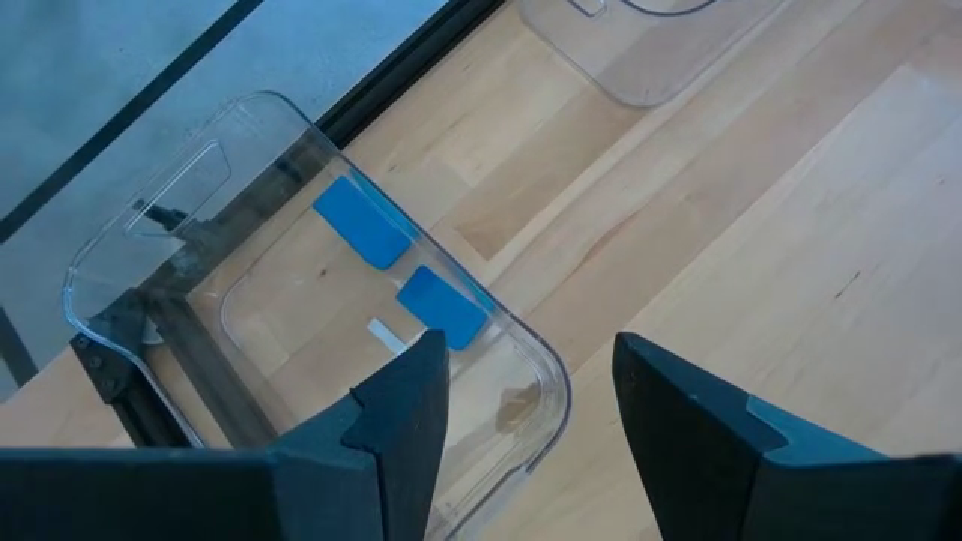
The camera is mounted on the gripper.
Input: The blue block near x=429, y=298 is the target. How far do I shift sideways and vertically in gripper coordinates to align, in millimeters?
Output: 49 mm to the left; 73 mm down.
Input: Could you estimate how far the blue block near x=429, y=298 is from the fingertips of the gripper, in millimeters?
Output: 227 mm.
